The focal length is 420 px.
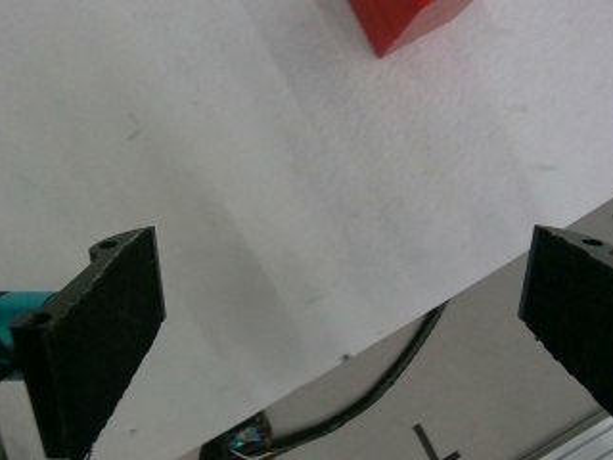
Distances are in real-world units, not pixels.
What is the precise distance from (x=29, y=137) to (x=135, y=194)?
0.124 ft

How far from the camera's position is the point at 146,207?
138 millimetres

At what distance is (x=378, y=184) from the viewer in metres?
0.15

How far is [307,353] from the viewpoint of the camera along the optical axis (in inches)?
5.86

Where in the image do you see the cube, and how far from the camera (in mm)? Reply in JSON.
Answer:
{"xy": [403, 20], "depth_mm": 125}

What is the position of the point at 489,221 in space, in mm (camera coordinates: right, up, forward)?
(67, 3, 154)

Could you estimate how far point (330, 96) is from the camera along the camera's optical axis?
14.3 centimetres

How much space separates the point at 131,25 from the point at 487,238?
143 millimetres

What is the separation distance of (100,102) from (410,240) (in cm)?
11.5

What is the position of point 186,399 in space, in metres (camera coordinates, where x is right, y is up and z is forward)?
(-0.042, -0.059, 0.145)

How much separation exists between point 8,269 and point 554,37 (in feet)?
0.68

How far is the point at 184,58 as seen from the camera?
0.14 metres

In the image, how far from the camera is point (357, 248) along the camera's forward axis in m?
0.15

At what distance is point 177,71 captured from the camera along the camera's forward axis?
0.14 m

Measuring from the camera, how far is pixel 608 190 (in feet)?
0.52
